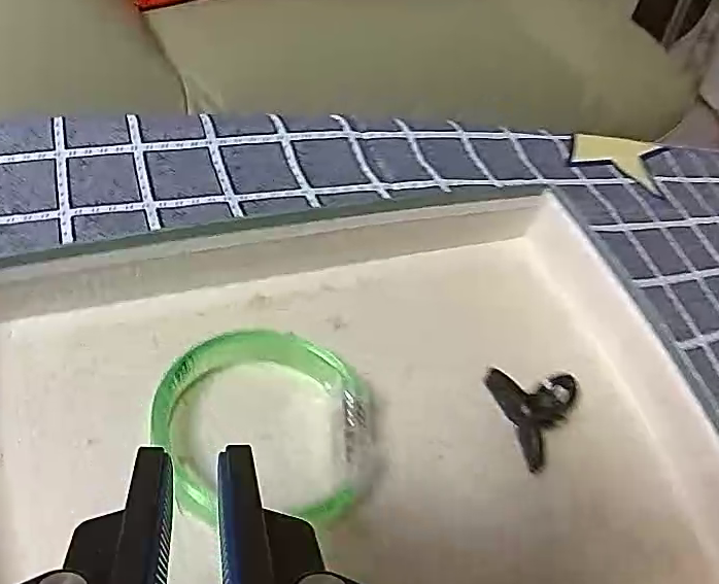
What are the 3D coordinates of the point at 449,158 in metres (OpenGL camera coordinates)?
(0.055, 0.077, -0.367)

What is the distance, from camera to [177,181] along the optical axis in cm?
29.6

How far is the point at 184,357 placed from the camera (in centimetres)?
21.5

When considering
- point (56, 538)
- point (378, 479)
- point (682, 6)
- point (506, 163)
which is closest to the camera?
point (56, 538)

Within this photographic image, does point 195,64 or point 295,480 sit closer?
point 295,480

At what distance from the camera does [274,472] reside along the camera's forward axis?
0.203m

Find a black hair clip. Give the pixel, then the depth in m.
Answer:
[533,413], 0.241 m

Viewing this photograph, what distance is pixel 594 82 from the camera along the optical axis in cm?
72.8

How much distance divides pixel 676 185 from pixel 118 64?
1.502 ft

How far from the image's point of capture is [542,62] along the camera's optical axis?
71.8 cm

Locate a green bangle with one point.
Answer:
[265, 346]

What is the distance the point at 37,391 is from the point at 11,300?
3.6 centimetres

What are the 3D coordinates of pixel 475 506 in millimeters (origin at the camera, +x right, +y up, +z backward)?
(44, -74, -215)

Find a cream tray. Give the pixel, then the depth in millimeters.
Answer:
[697, 485], 243 millimeters

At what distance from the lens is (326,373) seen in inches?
9.09

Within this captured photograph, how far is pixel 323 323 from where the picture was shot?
0.824 feet

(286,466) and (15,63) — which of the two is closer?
(286,466)

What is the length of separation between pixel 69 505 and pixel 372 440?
4.16 inches

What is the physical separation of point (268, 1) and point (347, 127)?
0.399 meters

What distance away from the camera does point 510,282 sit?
0.988 ft
